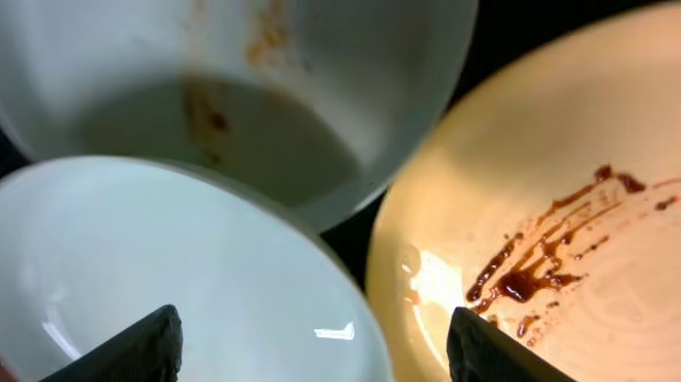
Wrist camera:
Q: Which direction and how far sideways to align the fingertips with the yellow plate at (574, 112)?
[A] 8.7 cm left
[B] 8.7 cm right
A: [B] 8.7 cm right
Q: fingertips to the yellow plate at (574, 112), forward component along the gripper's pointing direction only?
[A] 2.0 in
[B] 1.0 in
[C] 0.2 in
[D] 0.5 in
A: [A] 2.0 in
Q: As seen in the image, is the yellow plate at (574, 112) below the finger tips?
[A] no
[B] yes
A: [A] no
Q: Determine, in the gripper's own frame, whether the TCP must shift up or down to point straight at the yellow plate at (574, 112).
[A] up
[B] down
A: [A] up
